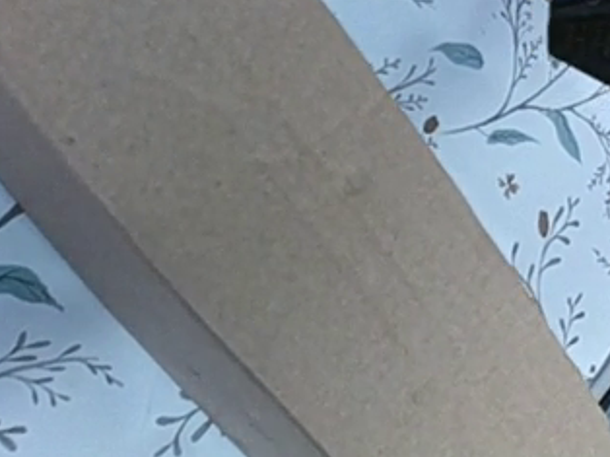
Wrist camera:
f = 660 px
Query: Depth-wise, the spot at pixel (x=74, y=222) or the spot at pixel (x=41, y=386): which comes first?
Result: the spot at pixel (x=74, y=222)
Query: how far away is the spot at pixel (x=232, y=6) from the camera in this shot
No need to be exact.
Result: 100 mm
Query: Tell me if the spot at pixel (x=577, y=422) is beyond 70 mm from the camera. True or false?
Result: true
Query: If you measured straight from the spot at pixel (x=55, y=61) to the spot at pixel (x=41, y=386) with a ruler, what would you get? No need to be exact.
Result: 111 mm
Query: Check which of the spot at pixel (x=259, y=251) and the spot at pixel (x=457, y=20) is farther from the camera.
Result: the spot at pixel (x=457, y=20)
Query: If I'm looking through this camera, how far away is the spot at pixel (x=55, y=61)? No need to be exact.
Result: 88 mm
